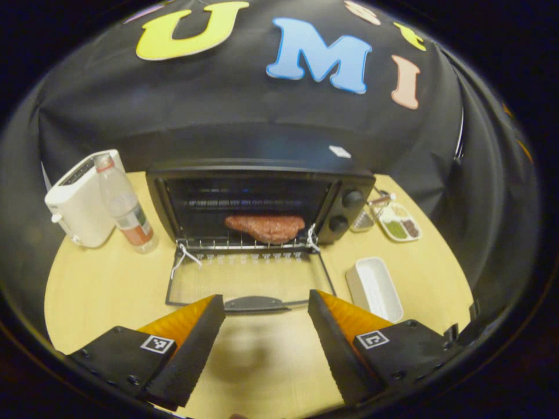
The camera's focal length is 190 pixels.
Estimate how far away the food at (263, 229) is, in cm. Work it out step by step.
Physical size ≈ 11.3 cm
Opposite edges: (232, 229), (301, 230)
Size in pixels = √((301 − 232)² + (230 − 229)²) = 69 px
Depth = focal length × physical size ÷ size in pixels = 190 × 11.3 ÷ 69 = 31.1 cm
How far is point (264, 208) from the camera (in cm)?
29.0
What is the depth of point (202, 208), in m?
0.28
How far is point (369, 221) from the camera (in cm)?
38.8
